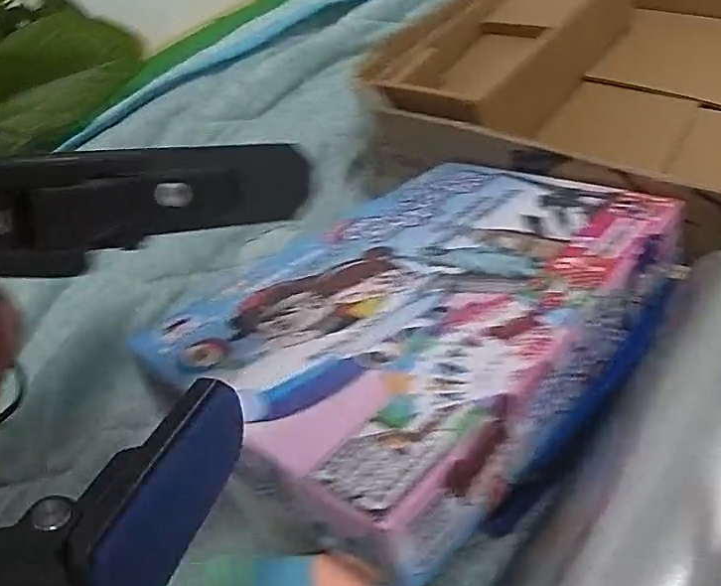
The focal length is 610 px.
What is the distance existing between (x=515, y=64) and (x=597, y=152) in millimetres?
81

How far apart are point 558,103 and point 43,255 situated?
380 mm

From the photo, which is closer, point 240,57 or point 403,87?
point 403,87

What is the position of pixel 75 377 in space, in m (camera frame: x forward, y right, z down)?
(0.353, -0.181, 0.058)

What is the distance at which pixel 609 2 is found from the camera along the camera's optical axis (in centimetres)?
42.2

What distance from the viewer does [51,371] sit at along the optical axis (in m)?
0.36

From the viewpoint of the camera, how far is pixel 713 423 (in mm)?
151

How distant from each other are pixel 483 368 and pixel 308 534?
0.255ft

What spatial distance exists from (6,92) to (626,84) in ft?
1.50

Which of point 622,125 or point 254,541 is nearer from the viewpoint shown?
point 254,541

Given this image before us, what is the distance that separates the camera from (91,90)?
1.292 feet

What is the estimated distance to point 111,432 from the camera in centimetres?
31.7

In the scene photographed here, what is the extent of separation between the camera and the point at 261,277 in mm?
247

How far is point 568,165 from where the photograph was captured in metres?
0.26

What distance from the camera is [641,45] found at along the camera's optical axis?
455 mm

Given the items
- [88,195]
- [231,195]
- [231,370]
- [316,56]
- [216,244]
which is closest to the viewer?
[88,195]

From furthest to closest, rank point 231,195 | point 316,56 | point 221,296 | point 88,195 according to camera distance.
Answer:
point 316,56 > point 221,296 > point 231,195 > point 88,195

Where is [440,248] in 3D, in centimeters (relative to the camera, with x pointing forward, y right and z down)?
(23.8, 3.1, -1.7)

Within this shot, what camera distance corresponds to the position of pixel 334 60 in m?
0.57

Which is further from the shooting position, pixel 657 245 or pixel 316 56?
pixel 316 56

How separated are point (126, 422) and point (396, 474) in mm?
221

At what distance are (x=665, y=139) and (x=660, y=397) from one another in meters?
0.26

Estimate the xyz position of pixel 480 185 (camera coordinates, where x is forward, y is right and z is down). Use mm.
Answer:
(282, 56, -51)
